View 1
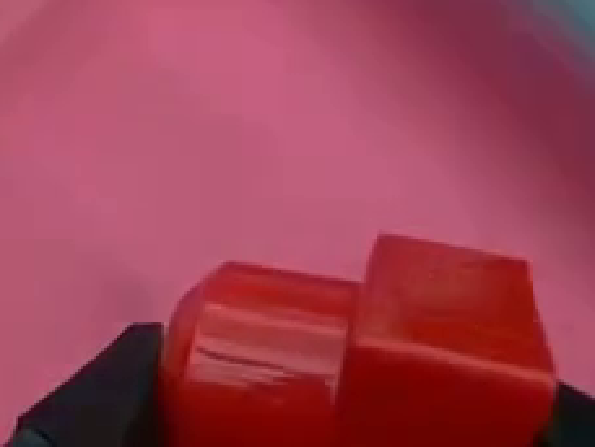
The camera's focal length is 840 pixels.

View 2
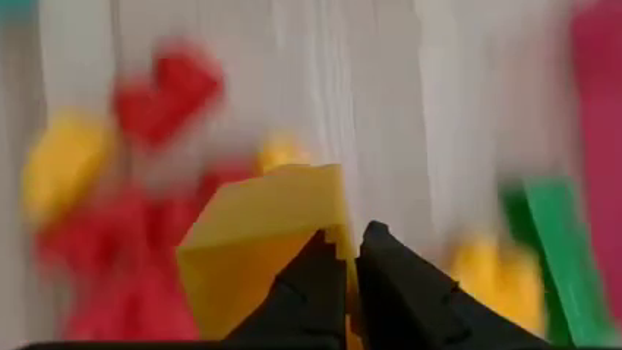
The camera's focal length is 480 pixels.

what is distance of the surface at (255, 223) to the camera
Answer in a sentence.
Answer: Along the camera's viewing axis, the surface at (255, 223) is 0.102 meters out.
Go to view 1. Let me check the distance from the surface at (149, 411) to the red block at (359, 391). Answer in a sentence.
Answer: The distance separating the surface at (149, 411) and the red block at (359, 391) is roughly 0.020 meters.
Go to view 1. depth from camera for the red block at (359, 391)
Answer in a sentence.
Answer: The range from the camera to the red block at (359, 391) is 0.076 meters.
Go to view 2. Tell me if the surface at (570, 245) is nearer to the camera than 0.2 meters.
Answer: No
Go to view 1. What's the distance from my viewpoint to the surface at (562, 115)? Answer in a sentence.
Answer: Along the camera's viewing axis, the surface at (562, 115) is 0.217 meters out.
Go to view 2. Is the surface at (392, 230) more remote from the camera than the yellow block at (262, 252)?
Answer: Yes
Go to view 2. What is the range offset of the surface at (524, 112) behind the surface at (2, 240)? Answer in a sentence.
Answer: The depth gap between the surface at (2, 240) and the farther surface at (524, 112) is 0.045 meters.
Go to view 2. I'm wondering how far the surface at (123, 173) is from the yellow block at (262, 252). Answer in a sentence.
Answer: As the crow flies, the yellow block at (262, 252) to the surface at (123, 173) is 0.219 meters.
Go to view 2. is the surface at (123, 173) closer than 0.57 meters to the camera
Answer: Yes
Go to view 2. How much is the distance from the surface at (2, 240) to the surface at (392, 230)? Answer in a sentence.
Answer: The estimated distance from the surface at (392, 230) to the surface at (2, 240) is 0.238 meters.
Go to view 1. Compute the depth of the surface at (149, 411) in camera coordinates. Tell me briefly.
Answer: The depth of the surface at (149, 411) is 0.079 meters.
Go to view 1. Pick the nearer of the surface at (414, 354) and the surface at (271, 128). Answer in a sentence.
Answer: The nearer to the camera, of the surface at (414, 354) and the surface at (271, 128), is the surface at (414, 354).
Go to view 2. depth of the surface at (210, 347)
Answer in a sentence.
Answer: The z-distance from the camera to the surface at (210, 347) is 0.036 meters.
